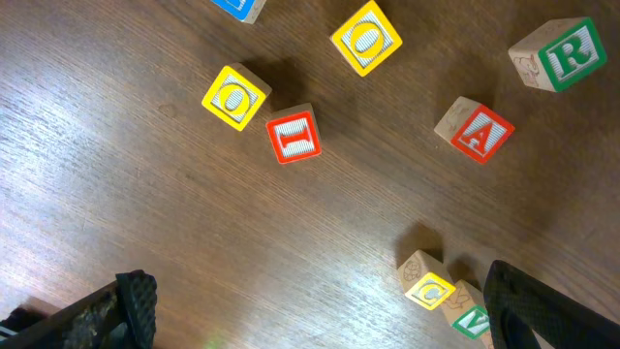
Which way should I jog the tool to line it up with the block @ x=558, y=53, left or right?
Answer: right
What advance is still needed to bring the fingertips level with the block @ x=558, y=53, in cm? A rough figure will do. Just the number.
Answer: 12
